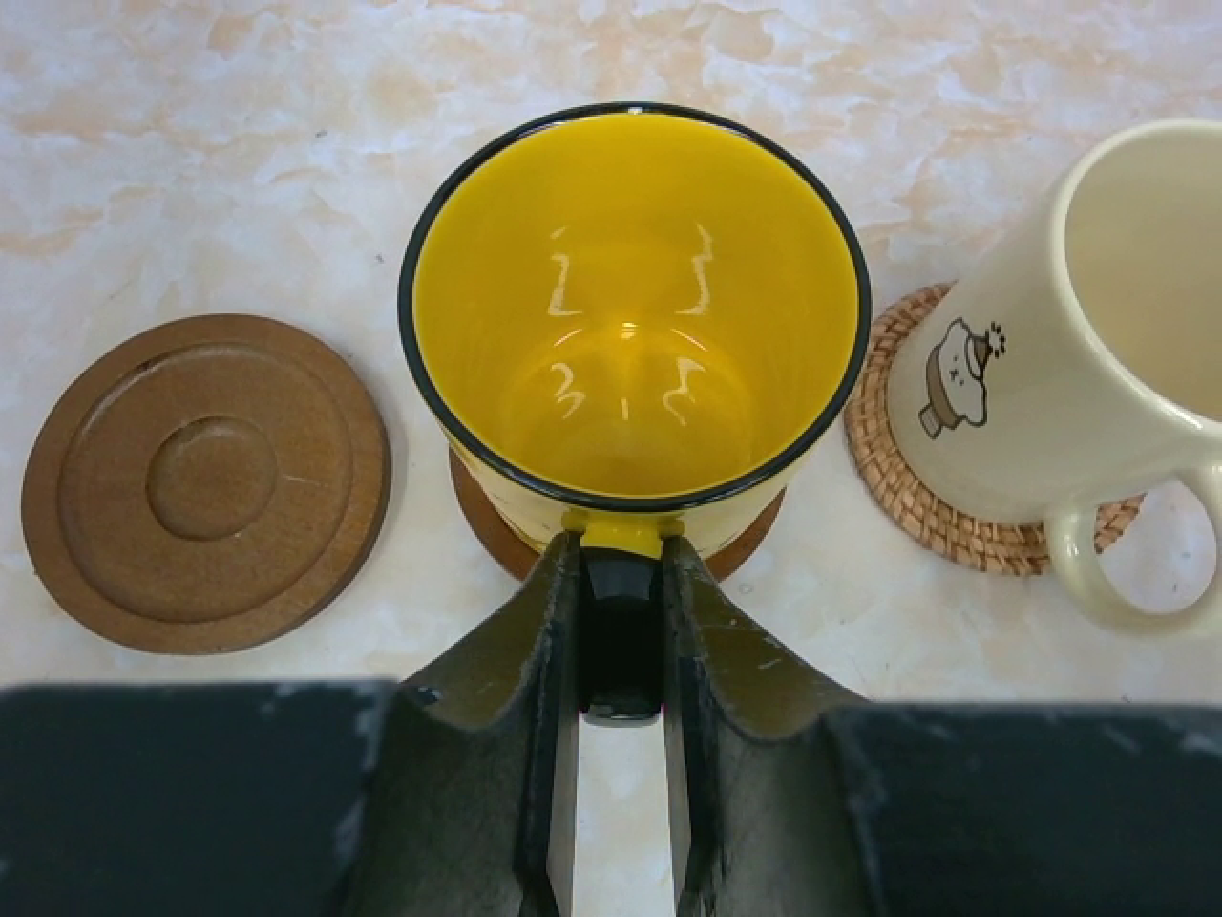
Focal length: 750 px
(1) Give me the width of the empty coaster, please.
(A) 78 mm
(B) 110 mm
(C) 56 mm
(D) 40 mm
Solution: B
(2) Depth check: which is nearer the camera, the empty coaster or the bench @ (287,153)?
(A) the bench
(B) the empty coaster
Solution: B
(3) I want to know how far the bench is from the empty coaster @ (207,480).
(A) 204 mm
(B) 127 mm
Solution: B
